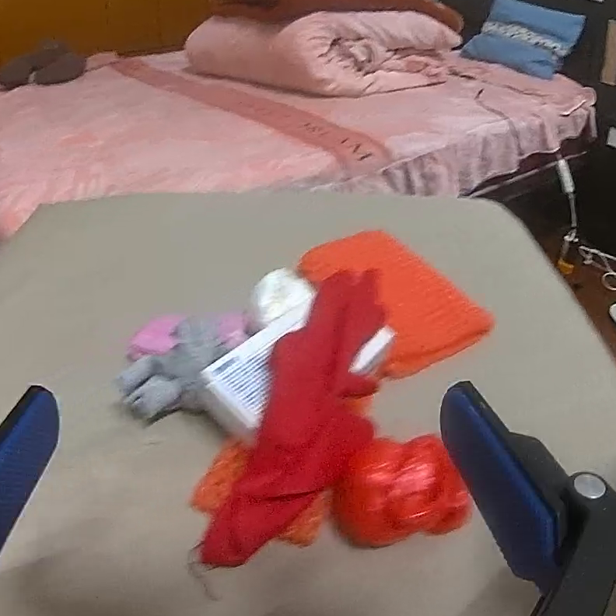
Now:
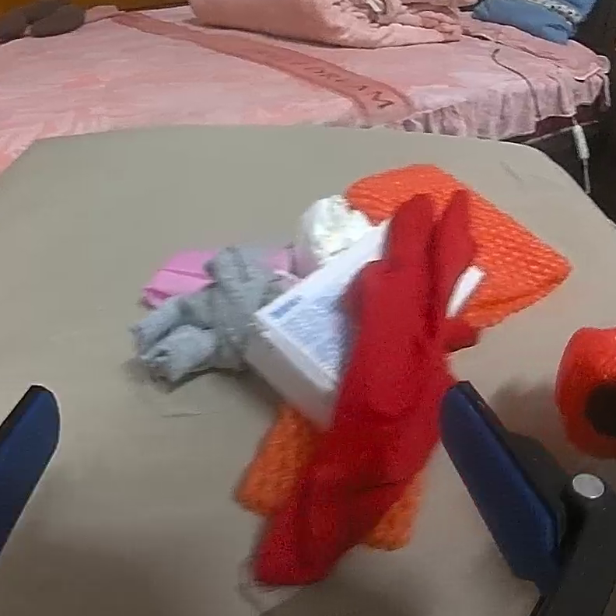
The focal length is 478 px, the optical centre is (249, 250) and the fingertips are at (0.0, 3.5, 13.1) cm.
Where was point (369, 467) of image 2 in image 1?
[281, 483]
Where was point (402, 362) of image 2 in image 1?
[307, 407]
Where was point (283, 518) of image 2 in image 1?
[221, 516]
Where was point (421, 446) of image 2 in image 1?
[319, 469]
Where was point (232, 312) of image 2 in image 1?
[190, 367]
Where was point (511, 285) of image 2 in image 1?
[432, 339]
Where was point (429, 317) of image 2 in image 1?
[330, 372]
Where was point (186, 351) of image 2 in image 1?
[157, 395]
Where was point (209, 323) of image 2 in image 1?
[174, 375]
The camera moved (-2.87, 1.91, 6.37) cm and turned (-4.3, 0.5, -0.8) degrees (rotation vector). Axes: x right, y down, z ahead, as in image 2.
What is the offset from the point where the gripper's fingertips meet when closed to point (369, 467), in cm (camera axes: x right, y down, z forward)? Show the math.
In image 1: (281, 483)
Lens distortion: too large to triangulate
Depth ≈ 13.8 cm
Right of the camera ≈ 3.8 cm
Down from the camera ≈ 6.9 cm
From the fingertips = (right, down, depth) - fingertips = (3.8, 6.9, 13.8) - (0.0, 3.5, 13.1) = (3.8, 3.4, 0.7) cm
Would the fingertips close on that exact spot? no
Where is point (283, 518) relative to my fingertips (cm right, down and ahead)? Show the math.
In image 1: (221, 516)
Lens distortion: too large to triangulate
Depth ≈ 14.4 cm
Right of the camera ≈ 1.2 cm
Down from the camera ≈ 9.1 cm
From the fingertips = (right, down, depth) - fingertips = (1.2, 9.1, 14.4) - (0.0, 3.5, 13.1) = (1.2, 5.6, 1.3) cm
Would the fingertips close on that exact spot? no
